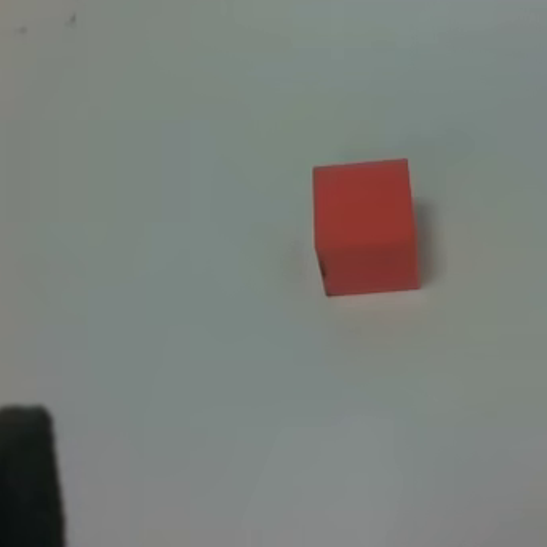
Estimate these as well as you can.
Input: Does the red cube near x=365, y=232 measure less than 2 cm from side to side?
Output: no
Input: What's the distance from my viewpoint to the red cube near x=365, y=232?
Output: about 0.366 m
